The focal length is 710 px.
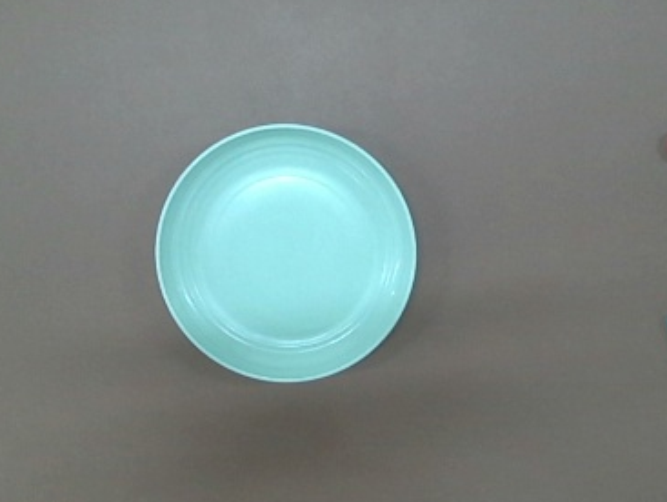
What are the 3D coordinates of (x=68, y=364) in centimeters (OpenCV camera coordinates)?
(-21.6, 9.3, 56.4)

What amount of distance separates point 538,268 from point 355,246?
0.147m

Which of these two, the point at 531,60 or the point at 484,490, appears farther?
the point at 484,490

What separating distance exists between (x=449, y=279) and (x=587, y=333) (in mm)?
121

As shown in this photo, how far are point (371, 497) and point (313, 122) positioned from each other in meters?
0.310

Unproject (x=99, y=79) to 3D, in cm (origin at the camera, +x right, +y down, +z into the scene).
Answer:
(-18.0, -13.2, 53.7)

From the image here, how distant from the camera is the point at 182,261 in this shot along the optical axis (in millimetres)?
538

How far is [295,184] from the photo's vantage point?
543 millimetres

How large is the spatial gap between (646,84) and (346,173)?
24.1cm

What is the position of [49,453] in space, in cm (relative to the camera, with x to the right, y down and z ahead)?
(-23.5, 16.8, 57.3)

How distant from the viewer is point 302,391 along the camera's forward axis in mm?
571

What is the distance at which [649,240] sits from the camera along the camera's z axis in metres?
0.562

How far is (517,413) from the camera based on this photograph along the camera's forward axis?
57.7 cm

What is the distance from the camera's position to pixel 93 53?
53.4 cm

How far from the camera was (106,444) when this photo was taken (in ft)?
1.880

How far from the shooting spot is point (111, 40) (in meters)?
0.534

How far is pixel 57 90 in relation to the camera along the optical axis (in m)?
0.537

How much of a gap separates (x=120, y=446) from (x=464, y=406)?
0.933 ft

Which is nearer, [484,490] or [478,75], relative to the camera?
[478,75]

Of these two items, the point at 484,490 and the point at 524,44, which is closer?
the point at 524,44

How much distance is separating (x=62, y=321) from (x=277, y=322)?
174 millimetres
